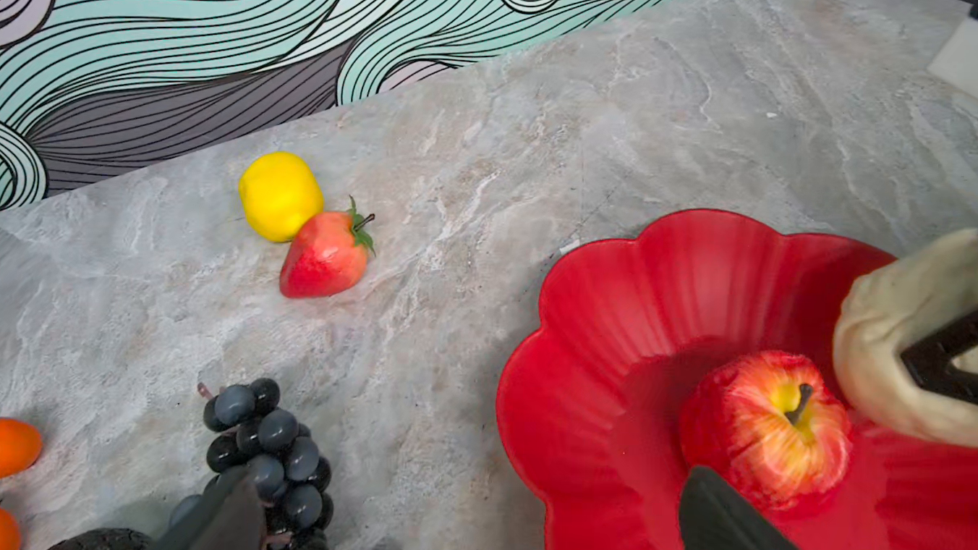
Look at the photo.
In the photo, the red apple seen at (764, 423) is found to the right of the gripper.
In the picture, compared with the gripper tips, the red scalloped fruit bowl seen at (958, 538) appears lower.
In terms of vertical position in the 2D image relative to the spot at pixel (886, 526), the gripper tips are further up.
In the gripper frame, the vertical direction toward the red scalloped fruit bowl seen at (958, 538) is down.
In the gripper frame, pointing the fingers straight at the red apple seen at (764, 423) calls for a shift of 130 mm right and 88 mm down.
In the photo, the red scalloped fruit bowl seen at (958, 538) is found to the right of the gripper.
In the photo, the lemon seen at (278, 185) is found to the left of the gripper.
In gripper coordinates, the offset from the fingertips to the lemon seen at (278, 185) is 155 mm left, 77 mm down and 297 mm forward.
